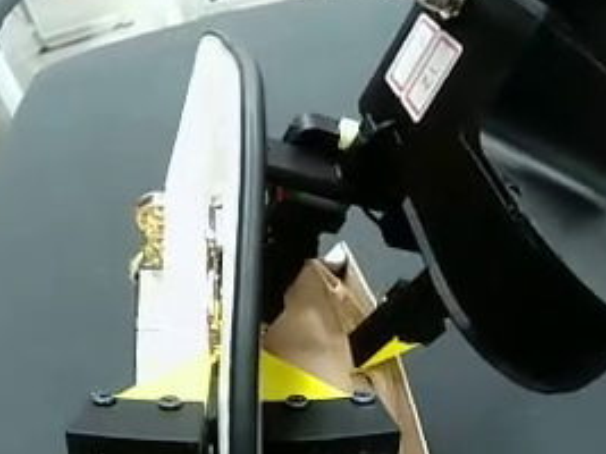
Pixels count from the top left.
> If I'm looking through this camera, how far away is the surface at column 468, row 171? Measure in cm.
roughly 10.7 cm
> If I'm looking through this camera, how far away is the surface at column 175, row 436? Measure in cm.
roughly 7.6 cm
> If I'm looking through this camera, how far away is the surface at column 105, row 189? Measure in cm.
roughly 46.3 cm
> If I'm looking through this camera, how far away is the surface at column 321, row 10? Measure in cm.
roughly 67.2 cm
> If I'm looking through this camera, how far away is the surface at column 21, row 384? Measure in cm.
roughly 32.3 cm
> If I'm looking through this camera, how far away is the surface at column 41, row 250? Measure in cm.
roughly 41.6 cm
